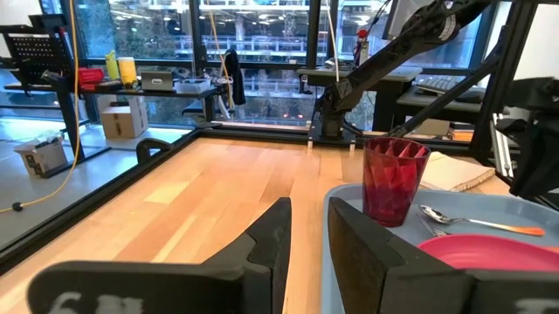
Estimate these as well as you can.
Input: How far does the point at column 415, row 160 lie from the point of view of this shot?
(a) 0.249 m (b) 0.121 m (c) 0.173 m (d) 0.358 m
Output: (d) 0.358 m
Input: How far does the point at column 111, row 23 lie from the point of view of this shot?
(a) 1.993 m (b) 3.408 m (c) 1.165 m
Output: (b) 3.408 m
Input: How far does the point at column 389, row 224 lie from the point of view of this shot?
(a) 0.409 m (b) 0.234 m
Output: (a) 0.409 m
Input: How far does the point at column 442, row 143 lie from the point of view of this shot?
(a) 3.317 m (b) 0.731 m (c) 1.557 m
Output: (b) 0.731 m
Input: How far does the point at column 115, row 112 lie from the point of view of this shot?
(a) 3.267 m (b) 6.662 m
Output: (a) 3.267 m
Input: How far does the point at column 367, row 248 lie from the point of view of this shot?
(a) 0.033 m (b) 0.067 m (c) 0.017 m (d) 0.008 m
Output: (b) 0.067 m
